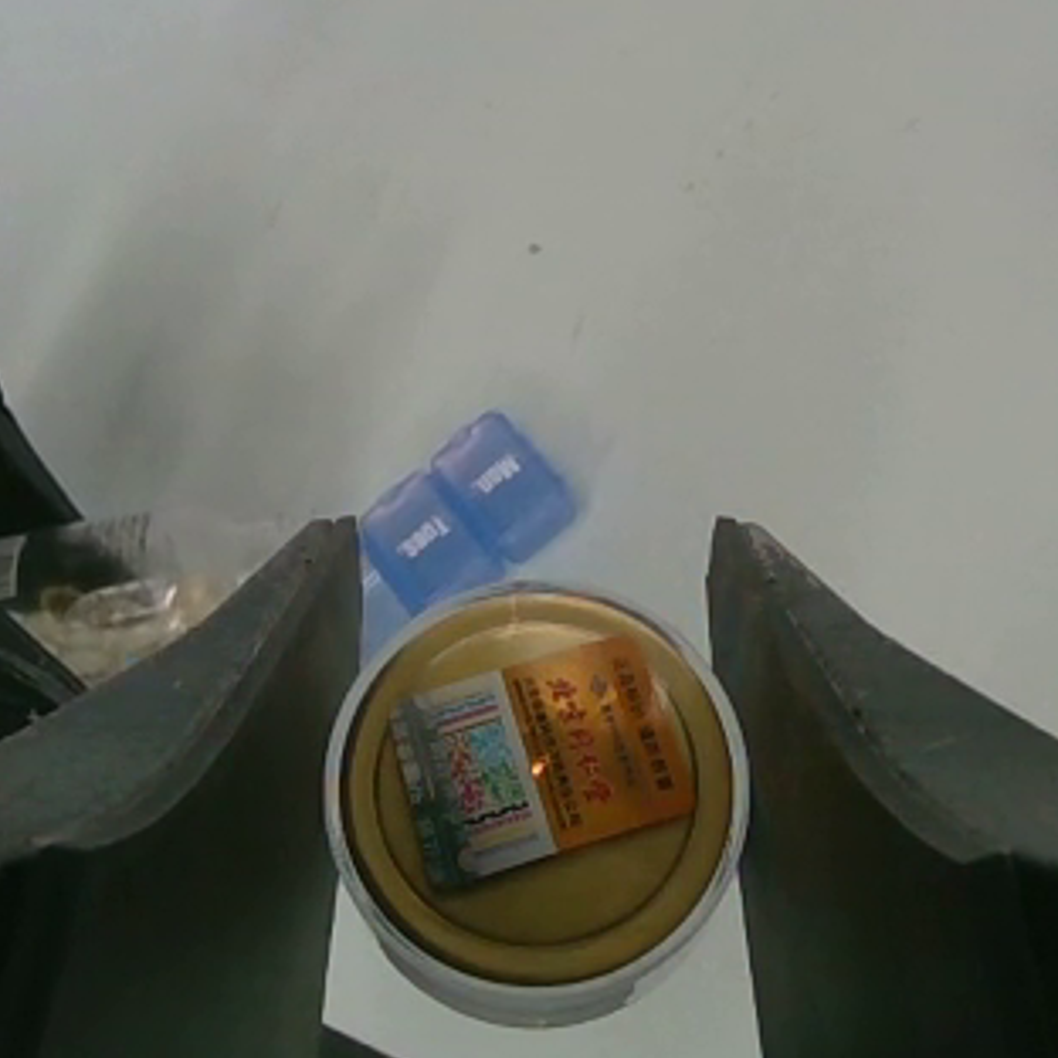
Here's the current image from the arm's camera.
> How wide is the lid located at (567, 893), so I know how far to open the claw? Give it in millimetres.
about 35 millimeters
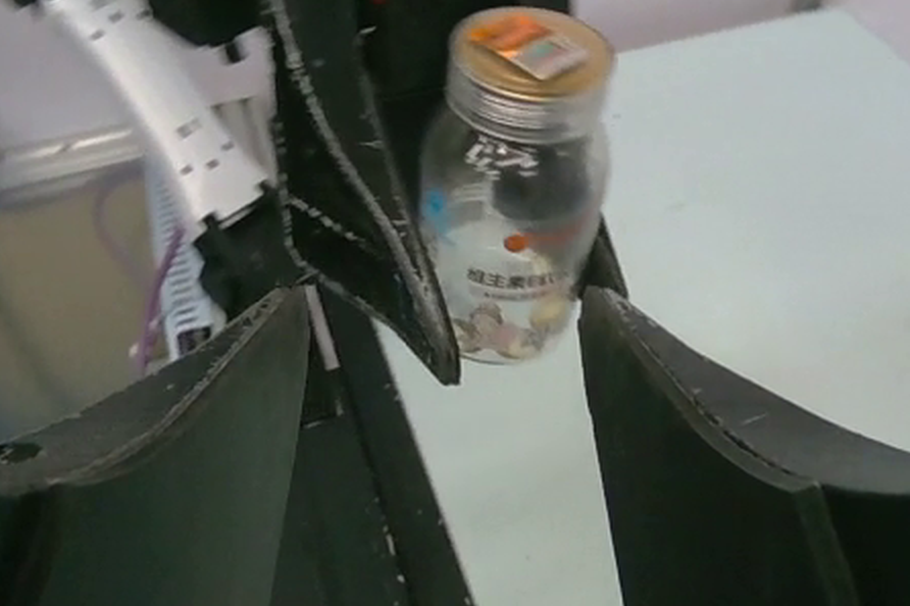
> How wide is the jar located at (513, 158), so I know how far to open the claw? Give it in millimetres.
about 48 millimeters
